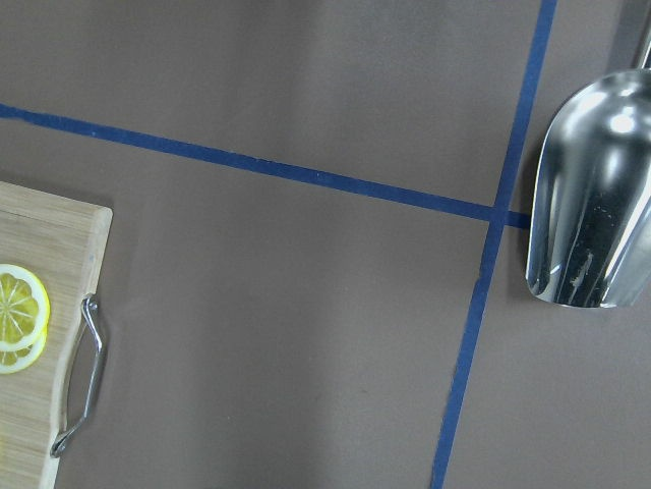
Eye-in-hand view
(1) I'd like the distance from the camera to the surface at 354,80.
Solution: 32.3 cm
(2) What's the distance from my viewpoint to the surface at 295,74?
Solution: 32.5 cm
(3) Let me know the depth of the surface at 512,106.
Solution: 31.7 cm
